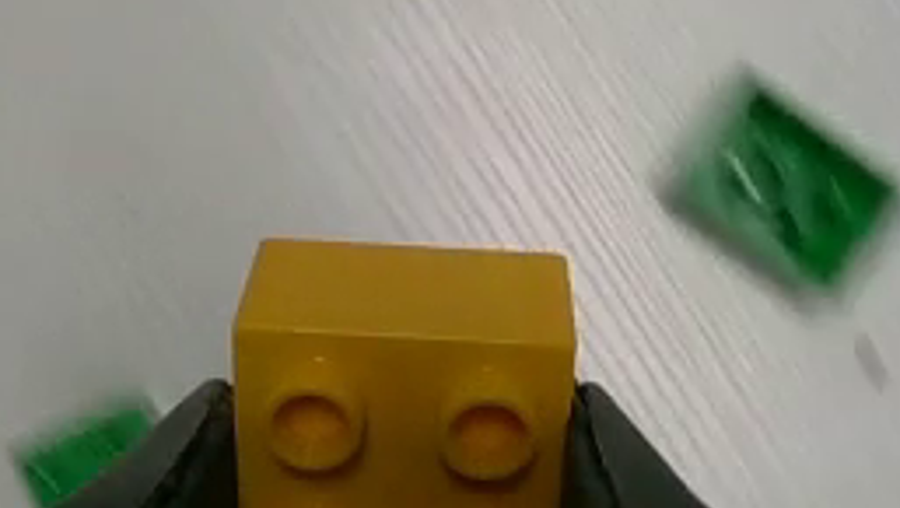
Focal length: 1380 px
1. For a two-finger grasp, how wide is the green lego at column 768, row 187? Report lengths in centimeters.
4.8
2. Which of the two, the green lego at column 768, row 187 or the yellow-orange lego at column 404, row 373, is further from the camera?
green lego
3. What distance separates the small green four-stud plastic brick at column 78, row 443 from the camera? Report lengths in centimeters.
33.6
